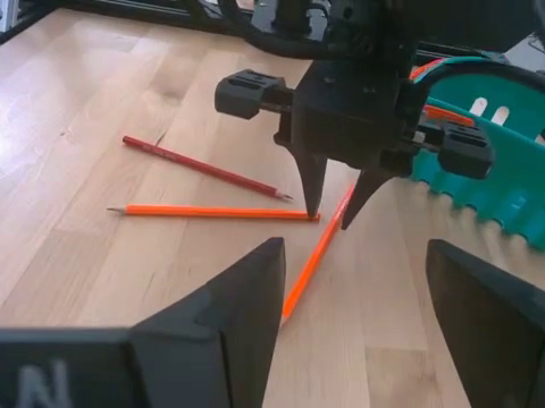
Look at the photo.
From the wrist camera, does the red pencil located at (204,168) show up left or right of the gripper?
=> left
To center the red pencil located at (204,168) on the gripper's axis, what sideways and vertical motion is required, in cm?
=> 11.7 to the left and 3.6 down
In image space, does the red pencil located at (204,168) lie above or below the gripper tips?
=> above
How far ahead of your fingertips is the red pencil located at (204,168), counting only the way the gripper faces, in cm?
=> 24.0
